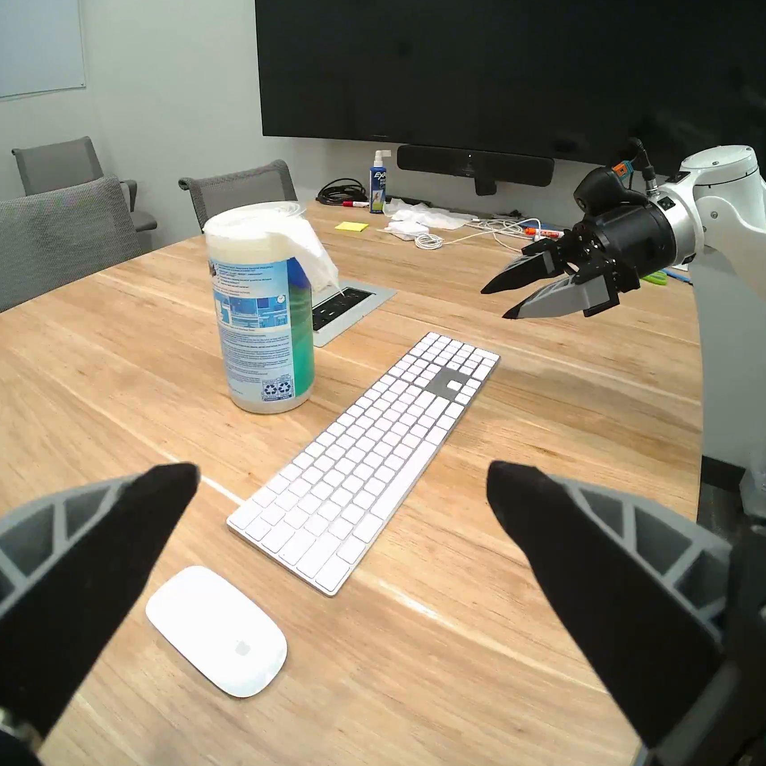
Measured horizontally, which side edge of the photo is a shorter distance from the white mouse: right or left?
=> left
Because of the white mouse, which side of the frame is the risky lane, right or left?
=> left
